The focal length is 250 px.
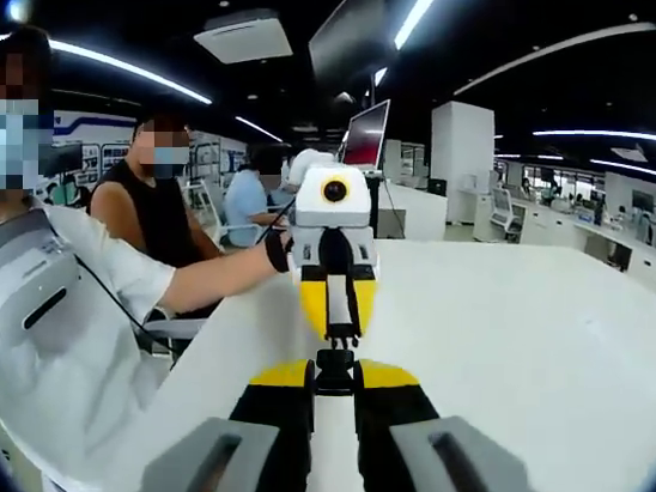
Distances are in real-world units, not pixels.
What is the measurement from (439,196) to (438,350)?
2068 millimetres

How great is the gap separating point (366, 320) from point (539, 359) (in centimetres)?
24.0

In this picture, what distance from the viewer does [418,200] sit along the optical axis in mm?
2068

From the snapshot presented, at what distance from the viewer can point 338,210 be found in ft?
0.819

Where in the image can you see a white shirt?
(37, 326)

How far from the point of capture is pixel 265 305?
0.351m

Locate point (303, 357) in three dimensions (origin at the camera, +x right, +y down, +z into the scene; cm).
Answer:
(-2.7, 11.8, 25.1)

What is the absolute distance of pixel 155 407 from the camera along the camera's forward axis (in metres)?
0.151

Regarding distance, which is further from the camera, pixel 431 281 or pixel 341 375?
pixel 431 281

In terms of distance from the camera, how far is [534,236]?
2.182 m

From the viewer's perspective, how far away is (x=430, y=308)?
0.347m

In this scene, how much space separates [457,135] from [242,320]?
4.923 m

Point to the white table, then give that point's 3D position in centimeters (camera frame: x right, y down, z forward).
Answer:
(527, 350), at (25.1, 12.9, 22.5)

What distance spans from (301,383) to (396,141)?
6164 millimetres

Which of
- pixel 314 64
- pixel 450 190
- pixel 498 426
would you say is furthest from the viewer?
pixel 450 190

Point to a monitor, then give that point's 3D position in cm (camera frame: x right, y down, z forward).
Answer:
(368, 137), at (13.7, -38.0, 81.6)

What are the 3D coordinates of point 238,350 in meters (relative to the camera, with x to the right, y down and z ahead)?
(-0.100, 0.116, 0.254)

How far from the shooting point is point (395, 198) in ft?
6.830

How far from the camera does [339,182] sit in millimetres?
245

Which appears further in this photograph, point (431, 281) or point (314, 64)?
point (314, 64)
